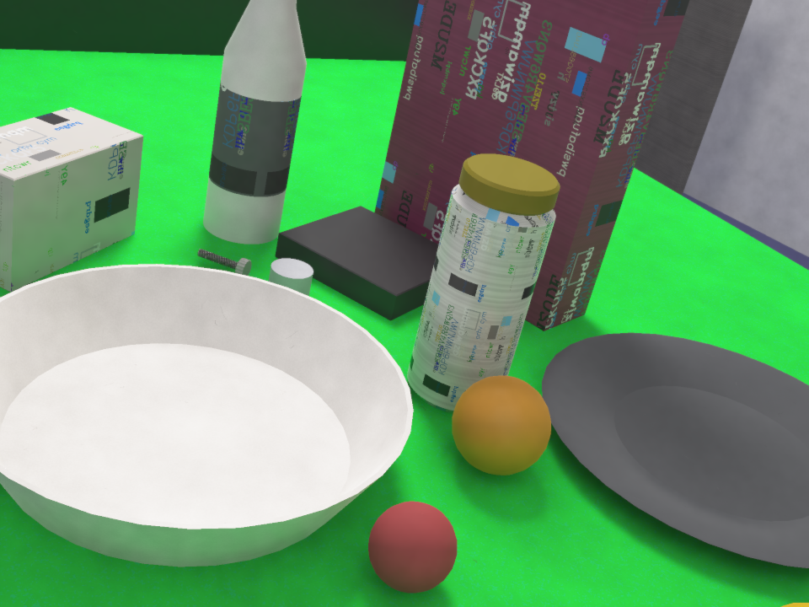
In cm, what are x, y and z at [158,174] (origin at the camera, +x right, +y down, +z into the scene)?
(-20.8, -11.0, 86.3)

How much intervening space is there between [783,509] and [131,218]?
485 mm

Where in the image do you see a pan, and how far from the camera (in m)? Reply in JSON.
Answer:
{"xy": [190, 411], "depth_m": 0.576}

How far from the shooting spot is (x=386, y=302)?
28.35 inches

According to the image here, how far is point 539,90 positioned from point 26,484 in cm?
43.9

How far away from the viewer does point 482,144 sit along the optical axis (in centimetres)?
75.8

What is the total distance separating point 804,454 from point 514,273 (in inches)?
9.76

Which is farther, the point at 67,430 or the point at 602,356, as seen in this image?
the point at 602,356

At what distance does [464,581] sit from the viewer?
508mm

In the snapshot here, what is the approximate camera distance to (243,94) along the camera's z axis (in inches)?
28.63

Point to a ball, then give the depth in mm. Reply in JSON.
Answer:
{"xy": [412, 547], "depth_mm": 469}

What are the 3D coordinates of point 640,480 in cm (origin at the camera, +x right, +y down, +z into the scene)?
(13.8, 10.4, 59.6)

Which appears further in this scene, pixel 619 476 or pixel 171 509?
pixel 619 476

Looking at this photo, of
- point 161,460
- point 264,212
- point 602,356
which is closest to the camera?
point 161,460

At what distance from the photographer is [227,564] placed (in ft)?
1.588

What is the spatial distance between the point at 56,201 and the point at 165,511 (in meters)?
0.255

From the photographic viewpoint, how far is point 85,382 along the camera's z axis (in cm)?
58.0

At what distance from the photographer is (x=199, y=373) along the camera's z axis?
61.1 centimetres

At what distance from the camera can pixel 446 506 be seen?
0.556 meters
